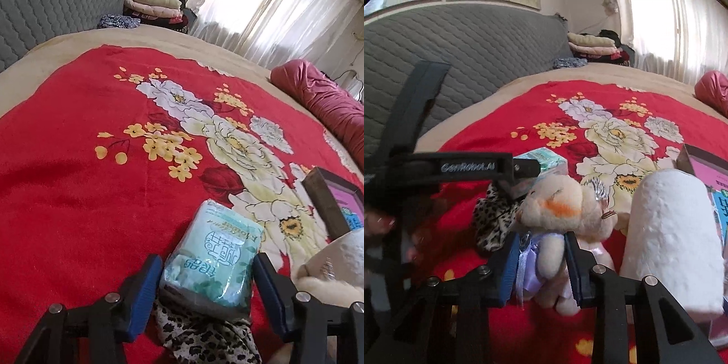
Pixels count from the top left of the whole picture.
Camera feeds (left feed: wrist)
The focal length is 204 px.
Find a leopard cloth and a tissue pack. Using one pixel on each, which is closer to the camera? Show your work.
Leopard cloth: at (211, 347), depth ≈ 9.6 cm
Tissue pack: at (216, 257), depth ≈ 11.8 cm
Compare the depths: 9.6 < 11.8
Answer: leopard cloth
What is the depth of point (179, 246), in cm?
12.2
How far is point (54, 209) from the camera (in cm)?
12.0
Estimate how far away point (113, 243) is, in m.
0.130
